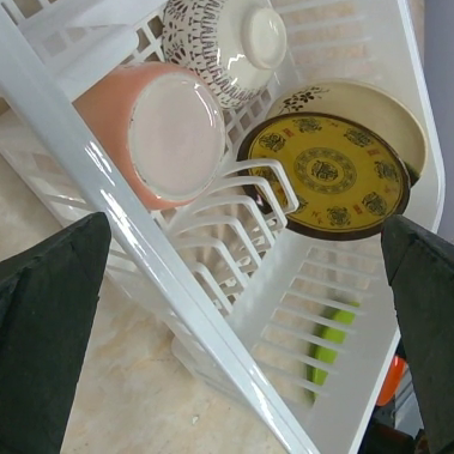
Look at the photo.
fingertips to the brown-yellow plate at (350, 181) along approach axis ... 17.6 centimetres
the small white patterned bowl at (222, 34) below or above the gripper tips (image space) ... above
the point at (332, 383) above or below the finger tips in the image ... below
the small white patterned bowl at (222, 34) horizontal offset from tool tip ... left 1.9 centimetres
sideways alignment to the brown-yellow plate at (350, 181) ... right 9.2 centimetres
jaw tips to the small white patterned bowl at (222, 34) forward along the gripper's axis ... 21.9 centimetres
